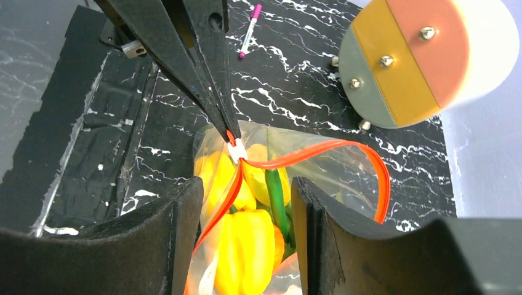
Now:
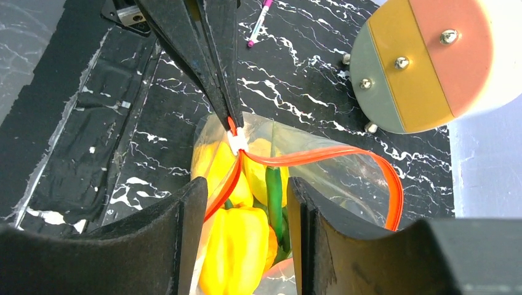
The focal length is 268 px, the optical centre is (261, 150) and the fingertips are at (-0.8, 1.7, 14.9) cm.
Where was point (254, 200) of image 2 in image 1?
[257, 202]
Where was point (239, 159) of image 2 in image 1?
[240, 167]
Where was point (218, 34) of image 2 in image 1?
[211, 61]
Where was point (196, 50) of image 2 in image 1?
[193, 76]
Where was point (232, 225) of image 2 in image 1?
[239, 228]
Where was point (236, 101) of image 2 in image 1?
[232, 116]
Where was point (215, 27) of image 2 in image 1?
[207, 55]
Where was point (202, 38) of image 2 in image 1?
[198, 65]
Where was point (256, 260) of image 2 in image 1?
[265, 259]
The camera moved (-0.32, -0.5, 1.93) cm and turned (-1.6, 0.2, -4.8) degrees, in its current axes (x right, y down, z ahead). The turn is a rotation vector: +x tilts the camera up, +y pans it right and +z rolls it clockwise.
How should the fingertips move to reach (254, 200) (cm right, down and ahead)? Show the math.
Match in image 1: (257, 202)
Lens distortion: small
With the camera's turn undone = (257, 202) rotated by (1.6, -0.2, 4.8) degrees = (252, 194)
Parallax in y = 194 - 200 = -6 px, too small to triangulate
Depth by eye ≈ 30.9 cm
Right of the camera = (x - centre x) × depth / focal length = (254 - 261) × 30.9 / 268 = -0.8 cm
Down from the camera = (y - centre y) × depth / focal length = (200 - 150) × 30.9 / 268 = 5.8 cm
From the fingertips = (right, down, depth) - fingertips = (-0.8, 5.8, 30.9) - (-0.8, 1.7, 14.9) = (0.0, 4.1, 16.0) cm
Between the fingers? no
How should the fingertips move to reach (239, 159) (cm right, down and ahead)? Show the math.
Match in image 1: (240, 167)
Lens distortion: small
With the camera's turn undone = (240, 167) rotated by (1.6, -0.2, 4.8) degrees = (238, 158)
Parallax in x = 238 - 239 = -1 px, too small to triangulate
Depth by eye ≈ 16.2 cm
Right of the camera = (x - centre x) × depth / focal length = (239 - 261) × 16.2 / 268 = -1.3 cm
Down from the camera = (y - centre y) × depth / focal length = (159 - 150) × 16.2 / 268 = 0.5 cm
From the fingertips = (right, down, depth) - fingertips = (-1.3, 0.5, 16.2) - (-0.8, 1.7, 14.9) = (-0.5, -1.2, 1.3) cm
Between the fingers? no
